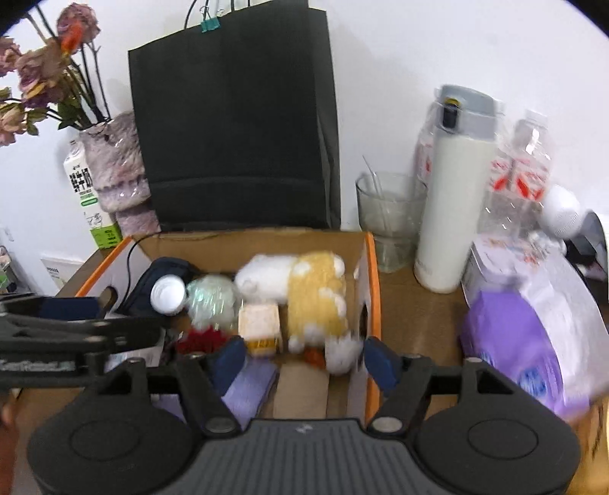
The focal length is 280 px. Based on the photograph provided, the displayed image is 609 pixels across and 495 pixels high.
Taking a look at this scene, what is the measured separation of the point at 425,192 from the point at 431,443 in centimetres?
31.8

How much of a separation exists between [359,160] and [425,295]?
0.20 metres

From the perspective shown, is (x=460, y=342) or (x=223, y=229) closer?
(x=460, y=342)

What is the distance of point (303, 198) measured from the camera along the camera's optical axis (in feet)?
0.98

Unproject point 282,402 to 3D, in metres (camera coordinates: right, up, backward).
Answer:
(-0.021, -0.107, -0.219)

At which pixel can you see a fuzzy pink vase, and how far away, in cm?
(121, 171), 32.3 cm

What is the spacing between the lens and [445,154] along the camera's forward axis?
22.1 centimetres

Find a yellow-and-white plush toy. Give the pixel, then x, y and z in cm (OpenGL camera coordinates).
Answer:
[311, 288], at (0.5, -1.4, -26.3)

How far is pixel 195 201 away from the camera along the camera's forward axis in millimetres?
337

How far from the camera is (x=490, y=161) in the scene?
21.0 cm

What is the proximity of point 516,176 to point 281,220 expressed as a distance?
1.013 feet

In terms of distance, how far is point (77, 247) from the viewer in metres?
0.66

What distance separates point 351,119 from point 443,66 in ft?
0.48

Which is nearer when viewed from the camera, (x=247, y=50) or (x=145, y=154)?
(x=247, y=50)

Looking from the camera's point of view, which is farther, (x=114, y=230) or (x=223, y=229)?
(x=114, y=230)

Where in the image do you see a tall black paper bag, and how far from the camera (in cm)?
[236,125], 26.3 cm

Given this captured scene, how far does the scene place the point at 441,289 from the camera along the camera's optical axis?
30.8cm

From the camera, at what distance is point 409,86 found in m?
0.28

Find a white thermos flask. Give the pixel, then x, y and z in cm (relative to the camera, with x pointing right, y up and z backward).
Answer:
[453, 213], at (14.6, 6.0, -25.1)

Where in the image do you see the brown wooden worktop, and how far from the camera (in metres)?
(414, 315), 0.292 metres

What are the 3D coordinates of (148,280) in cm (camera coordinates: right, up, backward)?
(-19.3, -0.9, -30.7)

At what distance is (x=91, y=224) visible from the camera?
1.393 feet

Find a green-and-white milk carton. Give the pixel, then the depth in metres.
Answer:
[88,198], 0.389 metres
